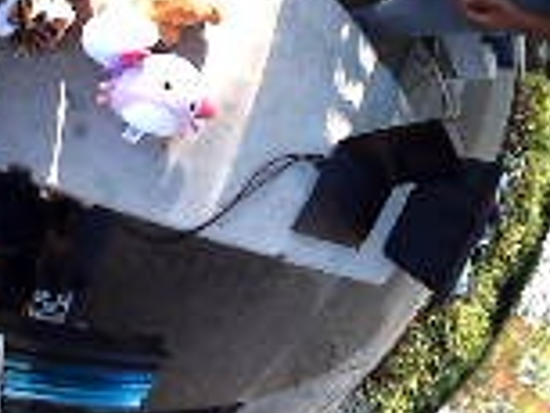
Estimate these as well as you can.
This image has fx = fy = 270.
[INFO] distance from camera to the grey table @ (37, 131): 282 millimetres.
[INFO] depth at point (134, 30): 247 millimetres.
[INFO] depth of point (393, 292): 2742 millimetres.
